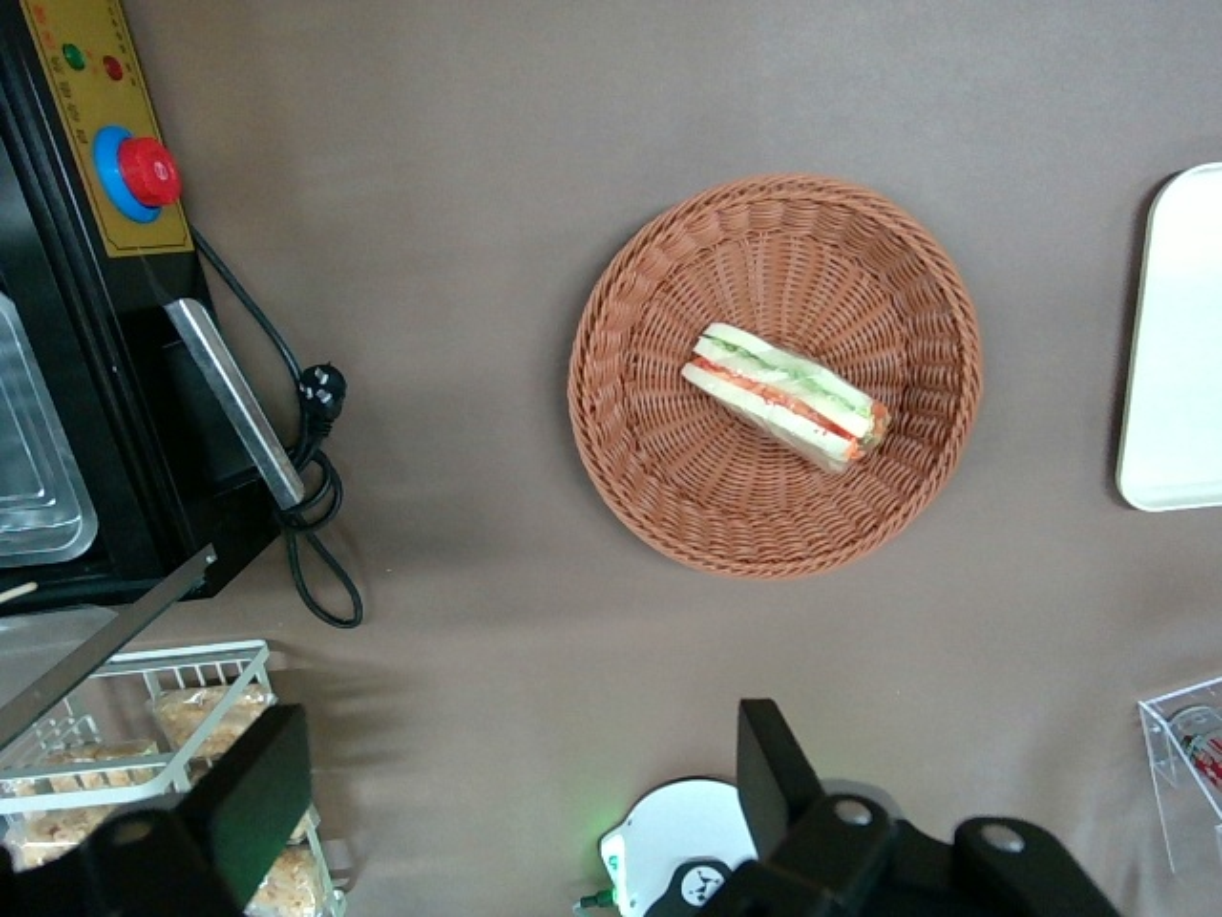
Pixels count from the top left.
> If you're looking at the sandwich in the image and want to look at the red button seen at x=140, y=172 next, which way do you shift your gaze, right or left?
left
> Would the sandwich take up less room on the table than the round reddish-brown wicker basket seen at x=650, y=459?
yes
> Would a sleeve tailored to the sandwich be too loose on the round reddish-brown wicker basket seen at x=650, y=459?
no
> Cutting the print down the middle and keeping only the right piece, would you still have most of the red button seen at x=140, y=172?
no
